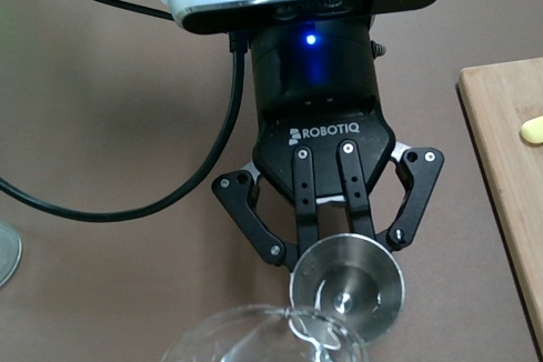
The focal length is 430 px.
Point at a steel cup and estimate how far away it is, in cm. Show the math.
Position in the image: (347, 288)
Edge pixels: (301, 257), (401, 306)
Size in the image = sqrt((401 - 301)^2 + (306 - 257)^2) = 111 px
Actual size: about 4.5 cm
Distance from the camera = focal length * actual size / size in the image = 430 * 4.5 / 111 = 17.4 cm
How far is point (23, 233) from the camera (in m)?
0.38
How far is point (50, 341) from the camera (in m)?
0.34
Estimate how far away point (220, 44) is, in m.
0.46
